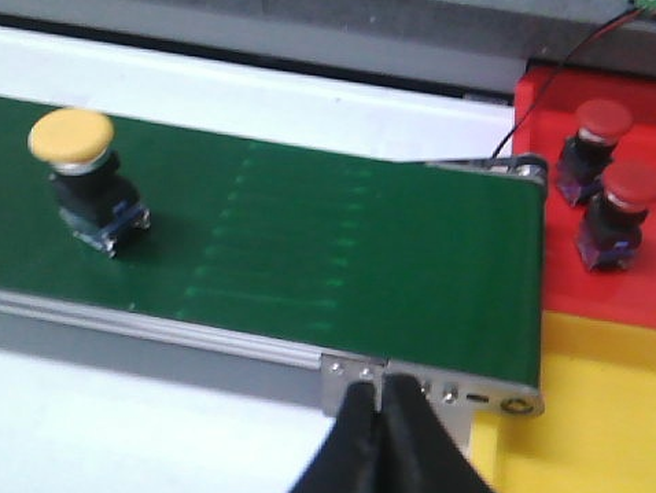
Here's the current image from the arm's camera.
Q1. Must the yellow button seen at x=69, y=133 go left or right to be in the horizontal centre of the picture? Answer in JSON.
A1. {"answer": "right"}

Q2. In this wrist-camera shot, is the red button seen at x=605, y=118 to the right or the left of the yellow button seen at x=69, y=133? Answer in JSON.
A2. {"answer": "right"}

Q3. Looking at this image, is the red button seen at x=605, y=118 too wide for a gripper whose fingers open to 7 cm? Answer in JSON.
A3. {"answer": false}

